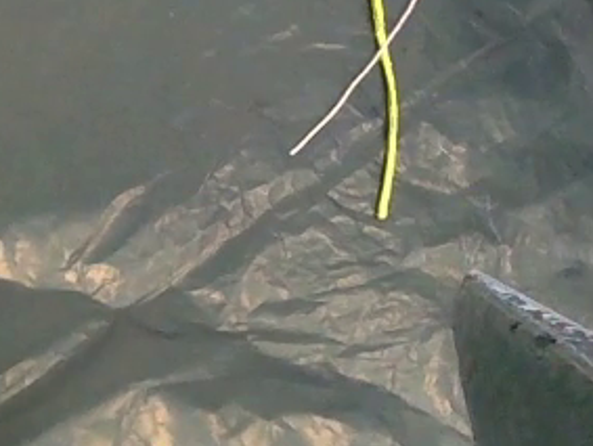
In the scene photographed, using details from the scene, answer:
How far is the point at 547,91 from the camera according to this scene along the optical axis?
0.51m

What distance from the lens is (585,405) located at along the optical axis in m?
0.10

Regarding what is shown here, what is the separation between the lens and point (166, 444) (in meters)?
0.36

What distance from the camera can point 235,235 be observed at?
39.9 cm

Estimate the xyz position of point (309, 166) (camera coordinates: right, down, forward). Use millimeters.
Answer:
(6, -30, 428)

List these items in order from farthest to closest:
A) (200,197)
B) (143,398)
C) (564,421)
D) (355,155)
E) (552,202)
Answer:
(552,202) → (355,155) → (200,197) → (143,398) → (564,421)

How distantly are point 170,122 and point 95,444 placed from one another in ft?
0.52

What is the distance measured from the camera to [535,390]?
11.4cm

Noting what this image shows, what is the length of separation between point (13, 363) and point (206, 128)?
0.15m

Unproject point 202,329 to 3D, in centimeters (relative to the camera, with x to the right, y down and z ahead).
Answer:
(-4.4, 4.9, 37.9)

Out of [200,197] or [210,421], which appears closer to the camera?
[210,421]

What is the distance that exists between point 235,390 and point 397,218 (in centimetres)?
13.0

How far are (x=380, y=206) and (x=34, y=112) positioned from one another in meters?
0.18

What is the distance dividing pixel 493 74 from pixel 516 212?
0.09 meters

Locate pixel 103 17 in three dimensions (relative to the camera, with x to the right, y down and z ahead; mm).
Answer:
(-97, -104, 402)

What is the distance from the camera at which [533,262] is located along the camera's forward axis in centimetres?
47.2

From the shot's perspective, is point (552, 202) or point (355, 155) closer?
point (355, 155)

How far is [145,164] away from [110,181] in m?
0.02

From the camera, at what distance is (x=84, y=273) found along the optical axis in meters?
0.36

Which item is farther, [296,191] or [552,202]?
[552,202]

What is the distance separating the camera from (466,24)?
0.50 metres

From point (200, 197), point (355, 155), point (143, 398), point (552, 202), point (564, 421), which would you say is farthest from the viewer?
point (552, 202)

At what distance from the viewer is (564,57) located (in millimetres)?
525
